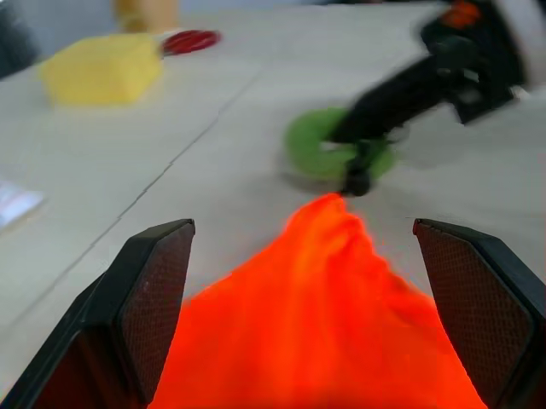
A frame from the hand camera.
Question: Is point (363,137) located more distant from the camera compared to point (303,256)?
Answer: yes

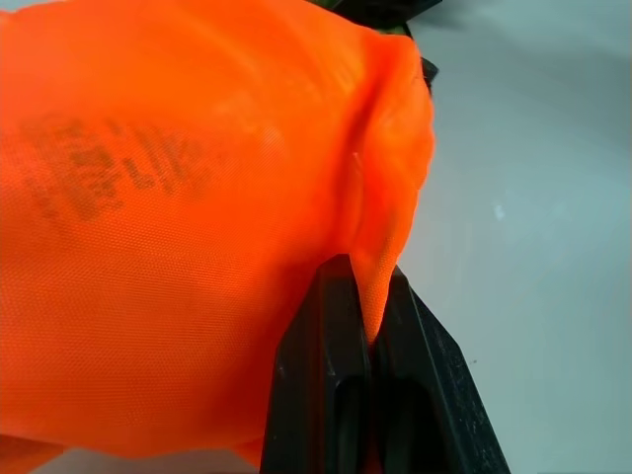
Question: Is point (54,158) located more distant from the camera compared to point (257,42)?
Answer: no

